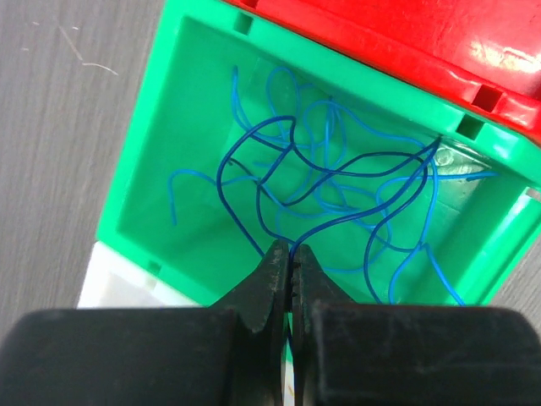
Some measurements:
depth of the spot at pixel (81, 81)	265 millimeters
the spot at pixel (234, 353) distance from lens	40 millimeters
farther from viewpoint the spot at pixel (416, 353) vs the spot at pixel (84, 174)	the spot at pixel (84, 174)
measured depth of the spot at pixel (232, 159)	229 millimeters
the spot at pixel (81, 81) ↔ the spot at pixel (115, 51) distance	36 millimeters
estimated depth of the spot at pixel (21, 76)	283 millimeters
